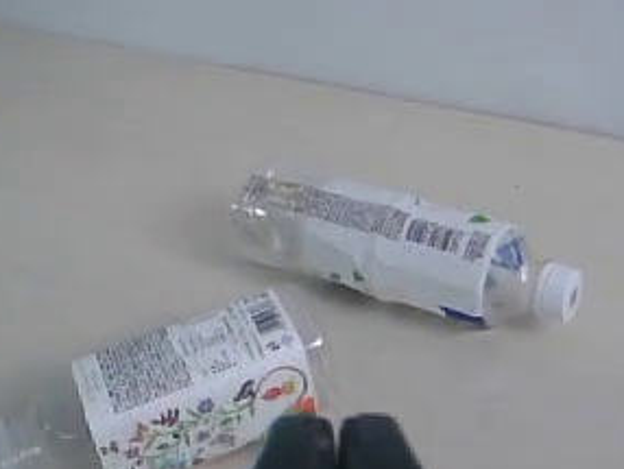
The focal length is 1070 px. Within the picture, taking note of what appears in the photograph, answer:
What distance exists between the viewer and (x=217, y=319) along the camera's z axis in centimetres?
56.2

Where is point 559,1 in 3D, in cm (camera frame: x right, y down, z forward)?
(16.3, -15.4, 70.3)

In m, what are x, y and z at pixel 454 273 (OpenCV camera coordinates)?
(0.078, 0.021, 0.586)

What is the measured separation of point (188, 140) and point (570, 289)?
35.3 centimetres

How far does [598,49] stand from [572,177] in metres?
0.087

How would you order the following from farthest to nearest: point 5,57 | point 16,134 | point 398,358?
point 5,57 → point 16,134 → point 398,358

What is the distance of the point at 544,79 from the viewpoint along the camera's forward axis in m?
0.748

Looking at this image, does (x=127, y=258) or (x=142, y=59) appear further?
(x=142, y=59)

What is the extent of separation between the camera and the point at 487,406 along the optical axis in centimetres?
56.8

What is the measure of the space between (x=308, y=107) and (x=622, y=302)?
0.319 metres

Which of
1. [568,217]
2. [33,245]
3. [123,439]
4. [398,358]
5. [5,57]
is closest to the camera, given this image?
[123,439]

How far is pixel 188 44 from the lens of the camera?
36.20 inches

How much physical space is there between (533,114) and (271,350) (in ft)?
1.069

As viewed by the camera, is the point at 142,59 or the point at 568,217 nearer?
the point at 568,217

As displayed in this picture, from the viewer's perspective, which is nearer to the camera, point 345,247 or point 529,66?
point 345,247

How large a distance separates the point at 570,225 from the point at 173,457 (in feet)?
0.955

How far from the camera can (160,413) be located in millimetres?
528

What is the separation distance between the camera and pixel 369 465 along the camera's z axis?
0.102m

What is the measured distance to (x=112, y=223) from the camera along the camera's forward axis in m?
0.752

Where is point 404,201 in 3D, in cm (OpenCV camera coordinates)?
(5.4, -1.9, 62.0)

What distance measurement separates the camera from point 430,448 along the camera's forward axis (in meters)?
0.552

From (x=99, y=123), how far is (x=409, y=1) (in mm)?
271

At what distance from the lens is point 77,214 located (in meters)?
0.765
